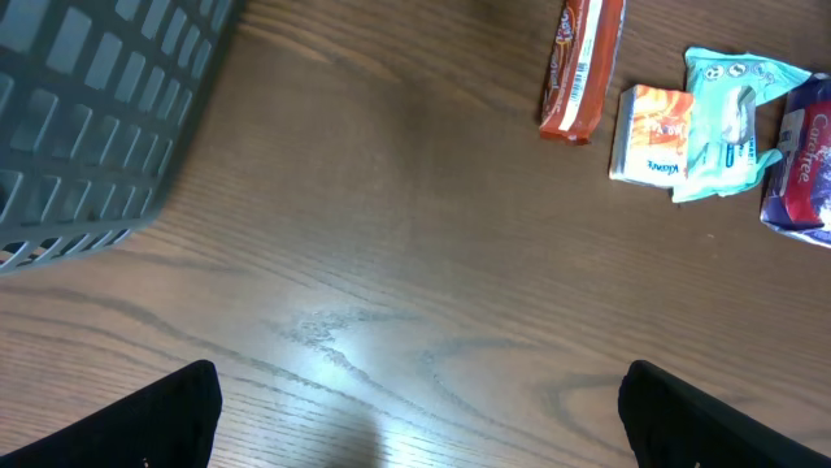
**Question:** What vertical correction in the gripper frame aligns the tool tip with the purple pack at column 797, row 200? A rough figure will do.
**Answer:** 5 cm down

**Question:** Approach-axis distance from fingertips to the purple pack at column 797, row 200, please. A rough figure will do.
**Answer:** Approx. 23 cm

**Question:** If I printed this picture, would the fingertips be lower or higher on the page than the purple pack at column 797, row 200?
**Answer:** Lower

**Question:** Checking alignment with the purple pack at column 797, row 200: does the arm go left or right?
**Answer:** Right

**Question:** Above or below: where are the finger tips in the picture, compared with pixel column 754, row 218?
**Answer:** Below

